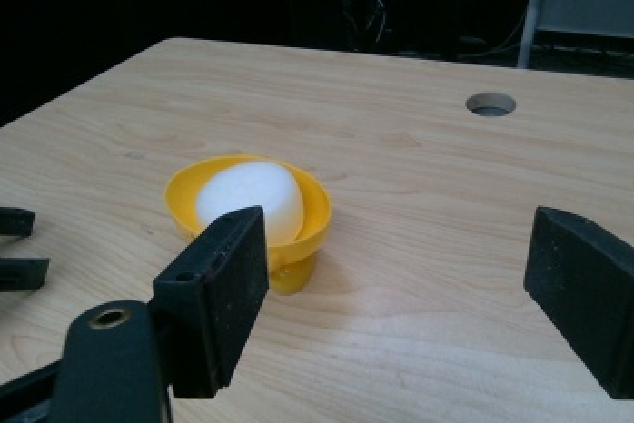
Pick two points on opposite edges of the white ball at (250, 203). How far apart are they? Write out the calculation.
True size ≈ 6.4 cm
Endpoints: (197, 203), (302, 203)
Size in the image = 302 - 197 = 105 px
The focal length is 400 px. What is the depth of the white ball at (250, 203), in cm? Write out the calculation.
Distance = focal length × true size / size in the image = 400 × 6.4 / 105 = 24.4 cm
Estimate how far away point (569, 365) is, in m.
0.211
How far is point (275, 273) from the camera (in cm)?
25.7
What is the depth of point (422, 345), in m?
0.227
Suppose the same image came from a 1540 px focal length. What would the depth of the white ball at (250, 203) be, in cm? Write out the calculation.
Distance = focal length × true size / size in the image = 1540 × 6.4 / 105 = 93.9 cm
